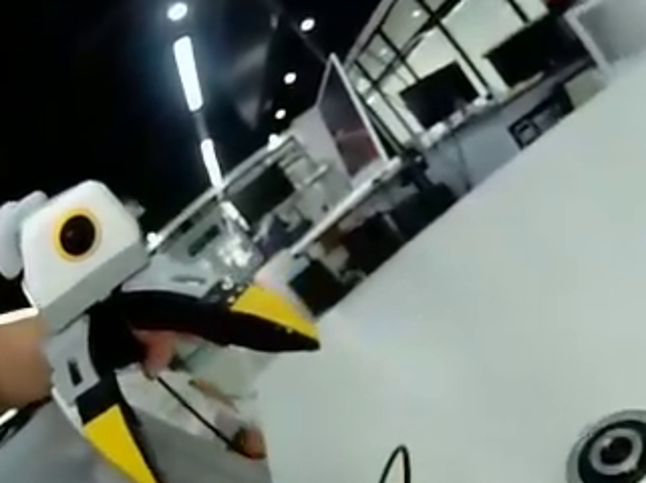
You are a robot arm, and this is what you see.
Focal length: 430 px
How much farther point (294, 107) is than point (373, 314) from the camera: fourteen feet.
How much farther point (182, 91) is than point (467, 415) from the camera: ten feet.
How much farther point (149, 69) is than point (486, 192) from the camera: seven feet.
Point (467, 415) and point (373, 314) are one foot apart.
